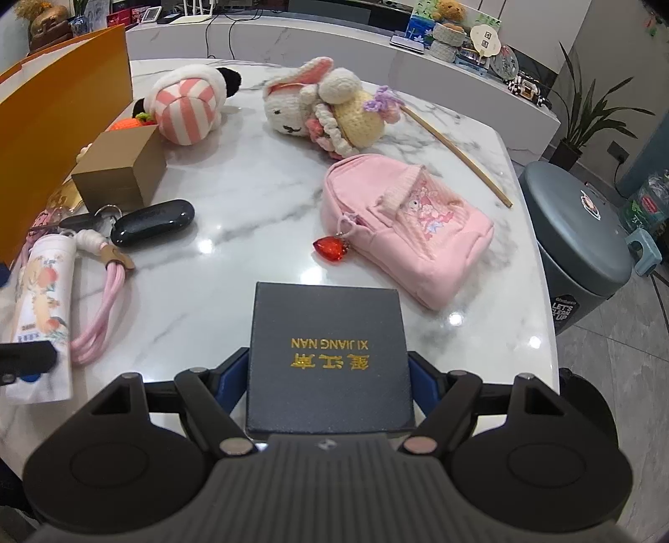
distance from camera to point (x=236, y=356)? 4.7 in
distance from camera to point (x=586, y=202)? 13.6 in
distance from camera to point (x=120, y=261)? 6.4 in
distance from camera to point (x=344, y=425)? 4.3 in
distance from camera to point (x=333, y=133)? 9.2 in
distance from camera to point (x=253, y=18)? 40.5 in
